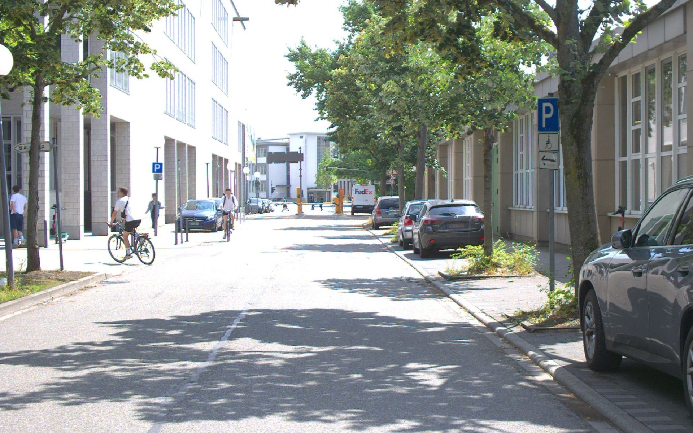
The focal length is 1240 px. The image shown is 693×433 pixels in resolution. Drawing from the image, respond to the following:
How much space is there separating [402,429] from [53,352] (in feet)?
17.9

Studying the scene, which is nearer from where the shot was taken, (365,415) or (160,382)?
(365,415)

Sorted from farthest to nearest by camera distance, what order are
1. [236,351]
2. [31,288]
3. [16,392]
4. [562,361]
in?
1. [31,288]
2. [236,351]
3. [562,361]
4. [16,392]

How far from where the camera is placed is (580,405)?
9.37 m

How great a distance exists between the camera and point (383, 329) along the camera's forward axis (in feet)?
47.8

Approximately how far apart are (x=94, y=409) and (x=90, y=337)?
16.0 ft

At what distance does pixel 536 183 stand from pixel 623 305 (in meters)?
31.0

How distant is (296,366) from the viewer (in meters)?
11.4

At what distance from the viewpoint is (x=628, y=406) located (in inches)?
357

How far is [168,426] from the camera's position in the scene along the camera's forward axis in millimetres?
8489

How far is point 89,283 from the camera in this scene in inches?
873

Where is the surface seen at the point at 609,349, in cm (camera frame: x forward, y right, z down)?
(1039, 223, 115)

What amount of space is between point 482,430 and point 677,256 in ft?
6.01

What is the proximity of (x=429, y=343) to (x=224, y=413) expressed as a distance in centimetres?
486

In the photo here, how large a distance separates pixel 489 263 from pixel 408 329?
9.43 metres

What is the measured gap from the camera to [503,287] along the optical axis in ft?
68.8

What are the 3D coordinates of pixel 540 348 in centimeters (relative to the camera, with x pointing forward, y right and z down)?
(1237, 196, 136)

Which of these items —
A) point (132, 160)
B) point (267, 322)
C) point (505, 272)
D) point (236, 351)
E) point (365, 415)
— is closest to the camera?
point (365, 415)

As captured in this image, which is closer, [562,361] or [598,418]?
[598,418]

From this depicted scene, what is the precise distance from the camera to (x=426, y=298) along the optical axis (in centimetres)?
1962

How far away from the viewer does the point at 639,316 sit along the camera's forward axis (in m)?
9.42

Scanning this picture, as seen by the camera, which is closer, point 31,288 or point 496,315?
point 496,315

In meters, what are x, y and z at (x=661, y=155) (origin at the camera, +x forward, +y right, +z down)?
(24.85, 6.37, -1.14)
